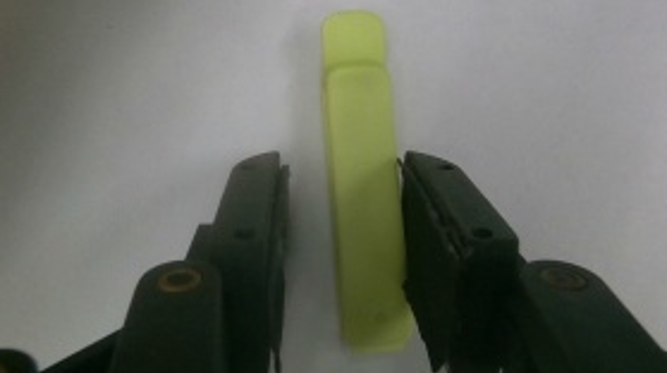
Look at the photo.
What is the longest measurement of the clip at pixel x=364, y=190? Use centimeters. 6.1 centimeters
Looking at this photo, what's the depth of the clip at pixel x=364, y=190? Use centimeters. 9.0 centimeters
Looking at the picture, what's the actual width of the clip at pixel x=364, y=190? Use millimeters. 12 millimeters
